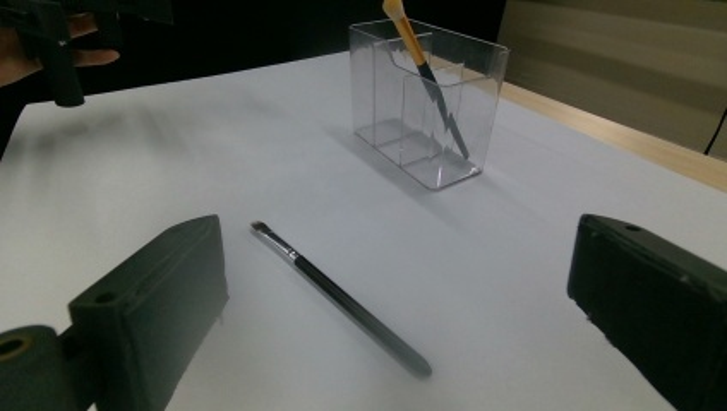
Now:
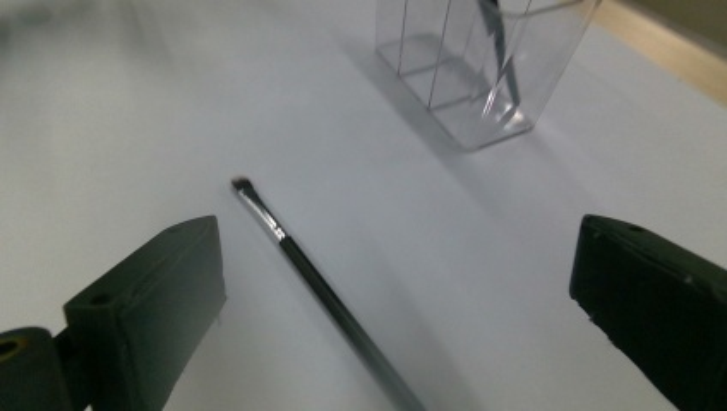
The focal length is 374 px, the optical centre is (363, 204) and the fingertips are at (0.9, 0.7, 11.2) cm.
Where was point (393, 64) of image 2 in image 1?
[369, 140]
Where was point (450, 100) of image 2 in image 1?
[415, 159]
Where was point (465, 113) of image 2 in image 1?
[428, 167]
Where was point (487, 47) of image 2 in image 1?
[435, 113]
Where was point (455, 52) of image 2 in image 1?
[414, 128]
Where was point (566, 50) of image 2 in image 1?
[492, 112]
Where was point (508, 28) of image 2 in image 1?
[446, 95]
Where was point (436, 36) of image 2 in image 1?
[398, 119]
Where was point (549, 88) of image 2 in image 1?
[487, 142]
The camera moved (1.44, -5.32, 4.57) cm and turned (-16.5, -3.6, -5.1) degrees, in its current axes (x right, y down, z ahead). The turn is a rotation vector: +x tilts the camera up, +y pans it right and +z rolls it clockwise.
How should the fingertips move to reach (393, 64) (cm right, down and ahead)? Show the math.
In image 1: (369, 140)
Lens distortion: small
Corrected for the turn = (369, 140) rotated by (16.5, 3.6, 5.1) degrees = (406, 22)
Parallax in y = 22 - 64 = -42 px
Pixels from centre = 22 - 204 = -182 px
Depth = (focal length * move down - pixels from centre * move ahead) / parallax = (374 * (-5.32) - (-182) * 4.57) / (-42) = (-1989.68 - (-831.74)) / (-42) = -1157.94 / (-42) = 27.6 cm
Right of the camera = (x - centre x) * depth / focal length = (393 - 363) * 27.6 / 374 = 2.2 cm
Down from the camera = (y - centre y) * depth / focal length = (64 - 204) * 27.6 / 374 = -10.3 cm
From the fingertips = (right, down, depth) - fingertips = (2.2, -10.3, 27.6) - (0.9, 0.7, 11.2) = (1.3, -11.0, 16.4) cm
Would the fingertips close on that exact spot? no
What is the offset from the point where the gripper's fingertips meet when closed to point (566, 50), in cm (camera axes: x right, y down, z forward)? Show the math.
In image 1: (492, 112)
Lens distortion: small
Corrected for the turn = (492, 112) rotated by (16.5, 3.6, 5.1) degrees = (551, -3)
Parallax in y = -3 - 50 = -53 px
Pixels from centre = -3 - 204 = -207 px
Depth = (focal length * move down - pixels from centre * move ahead) / parallax = (374 * (-5.32) - (-207) * 4.57) / (-53) = (-1989.68 - (-945.99)) / (-53) = -1043.69 / (-53) = 19.7 cm
Right of the camera ~ 10.9 cm
Down from the camera ~ -8.2 cm
From the fingertips = (right, down, depth) - fingertips = (10.9, -8.2, 19.7) - (0.9, 0.7, 11.2) = (10.0, -8.9, 8.5) cm
Would the fingertips close on that exact spot? no
